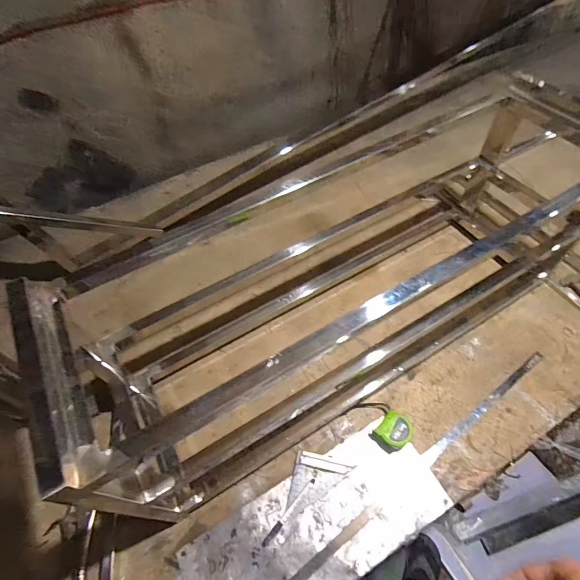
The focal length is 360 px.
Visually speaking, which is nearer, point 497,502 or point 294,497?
point 294,497

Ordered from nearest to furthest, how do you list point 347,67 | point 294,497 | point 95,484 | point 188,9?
point 95,484, point 294,497, point 188,9, point 347,67

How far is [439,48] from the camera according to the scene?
206.8 centimetres

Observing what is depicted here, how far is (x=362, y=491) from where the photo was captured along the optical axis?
2.191ft

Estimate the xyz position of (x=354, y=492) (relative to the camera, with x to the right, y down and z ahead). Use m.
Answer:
(0.122, 0.382, 0.667)

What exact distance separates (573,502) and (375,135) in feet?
4.943

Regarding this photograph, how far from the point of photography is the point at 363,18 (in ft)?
5.982

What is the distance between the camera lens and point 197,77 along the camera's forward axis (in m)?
1.707

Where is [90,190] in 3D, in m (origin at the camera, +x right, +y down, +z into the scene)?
(-0.981, -0.488, 1.816)

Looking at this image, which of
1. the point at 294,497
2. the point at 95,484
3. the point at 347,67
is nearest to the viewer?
the point at 95,484

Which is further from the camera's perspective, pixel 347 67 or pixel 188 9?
pixel 347 67

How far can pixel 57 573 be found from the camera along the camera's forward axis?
61.3cm

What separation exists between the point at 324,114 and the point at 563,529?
7.075ft

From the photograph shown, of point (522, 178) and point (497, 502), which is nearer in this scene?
point (522, 178)

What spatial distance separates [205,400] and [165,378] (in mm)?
434

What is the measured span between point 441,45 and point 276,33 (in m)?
1.018

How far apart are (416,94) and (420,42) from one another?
0.934 m

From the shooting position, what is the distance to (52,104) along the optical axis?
1.605 m

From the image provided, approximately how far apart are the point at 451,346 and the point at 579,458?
1055 millimetres

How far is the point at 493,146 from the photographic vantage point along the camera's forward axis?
2.744ft

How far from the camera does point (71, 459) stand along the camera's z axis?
37.7 cm

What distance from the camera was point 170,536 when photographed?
64.2 centimetres

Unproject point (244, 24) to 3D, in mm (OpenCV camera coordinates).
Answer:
(-197, -1181, 1631)
